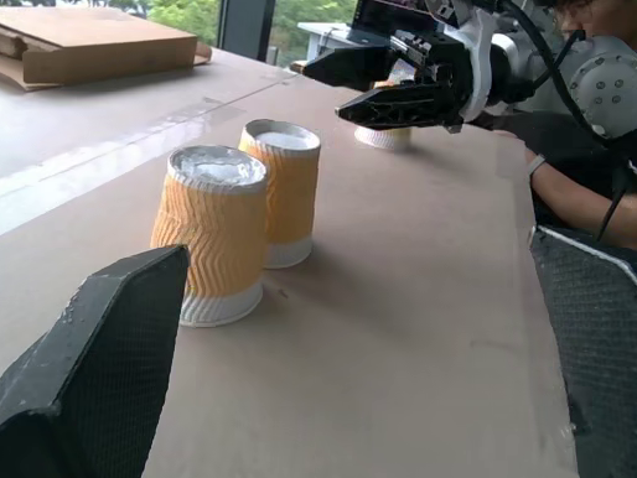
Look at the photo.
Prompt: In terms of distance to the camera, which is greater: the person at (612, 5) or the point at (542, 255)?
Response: The person at (612, 5) is more distant.

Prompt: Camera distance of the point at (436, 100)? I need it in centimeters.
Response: 33.1 centimeters.

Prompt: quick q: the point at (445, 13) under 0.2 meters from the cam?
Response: No.

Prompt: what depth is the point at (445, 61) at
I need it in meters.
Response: The depth is 0.329 meters.

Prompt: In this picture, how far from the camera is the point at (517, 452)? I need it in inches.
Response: 9.3 inches from the camera.

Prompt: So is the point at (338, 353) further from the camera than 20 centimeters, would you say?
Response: Yes.

